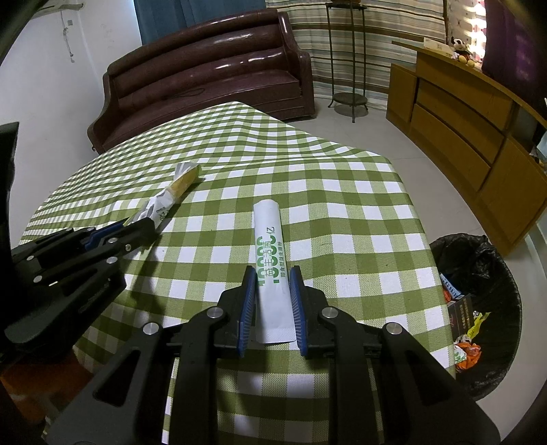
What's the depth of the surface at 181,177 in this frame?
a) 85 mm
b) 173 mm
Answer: b
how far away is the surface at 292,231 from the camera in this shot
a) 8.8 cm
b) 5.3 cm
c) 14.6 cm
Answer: c
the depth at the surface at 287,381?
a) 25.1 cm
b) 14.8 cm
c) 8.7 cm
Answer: c
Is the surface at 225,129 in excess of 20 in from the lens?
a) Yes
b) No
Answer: b
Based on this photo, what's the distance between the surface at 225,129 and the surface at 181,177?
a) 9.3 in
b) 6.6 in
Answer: b
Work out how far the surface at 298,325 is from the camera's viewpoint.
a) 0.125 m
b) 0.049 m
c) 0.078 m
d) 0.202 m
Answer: c
